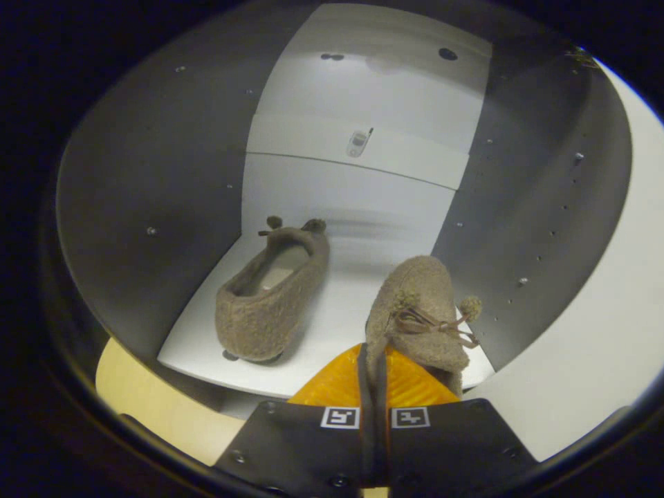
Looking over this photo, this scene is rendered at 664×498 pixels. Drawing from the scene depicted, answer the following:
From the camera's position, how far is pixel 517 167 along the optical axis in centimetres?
18.0

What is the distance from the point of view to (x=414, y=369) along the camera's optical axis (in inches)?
3.83

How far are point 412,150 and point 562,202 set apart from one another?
0.232 metres

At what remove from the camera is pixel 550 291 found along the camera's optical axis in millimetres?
123

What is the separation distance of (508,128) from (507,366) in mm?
327

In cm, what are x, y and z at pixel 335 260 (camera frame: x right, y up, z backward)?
(0.5, -1.9, -33.8)

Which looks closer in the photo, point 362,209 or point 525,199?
point 525,199

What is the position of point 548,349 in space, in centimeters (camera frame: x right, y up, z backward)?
(16.4, -9.2, -9.8)

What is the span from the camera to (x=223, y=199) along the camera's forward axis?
285 mm

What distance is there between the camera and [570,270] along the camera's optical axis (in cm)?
10.4

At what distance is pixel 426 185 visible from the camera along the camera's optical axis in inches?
12.68

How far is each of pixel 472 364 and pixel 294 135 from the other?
0.410 m

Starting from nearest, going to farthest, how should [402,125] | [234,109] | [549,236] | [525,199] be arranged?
[549,236] → [525,199] → [234,109] → [402,125]

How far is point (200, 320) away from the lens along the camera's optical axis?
0.635 feet

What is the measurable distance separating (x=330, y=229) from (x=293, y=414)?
12.92 inches

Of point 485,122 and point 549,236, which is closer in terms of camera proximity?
point 549,236

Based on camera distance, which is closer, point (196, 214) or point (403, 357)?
point (403, 357)

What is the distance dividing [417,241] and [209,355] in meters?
0.359

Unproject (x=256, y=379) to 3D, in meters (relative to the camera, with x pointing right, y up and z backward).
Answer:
(-0.067, -0.118, -0.149)

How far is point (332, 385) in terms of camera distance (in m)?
0.089

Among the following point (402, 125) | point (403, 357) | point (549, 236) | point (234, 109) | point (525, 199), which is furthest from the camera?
point (402, 125)

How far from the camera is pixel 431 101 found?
25.2cm

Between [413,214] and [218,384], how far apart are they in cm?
36.7
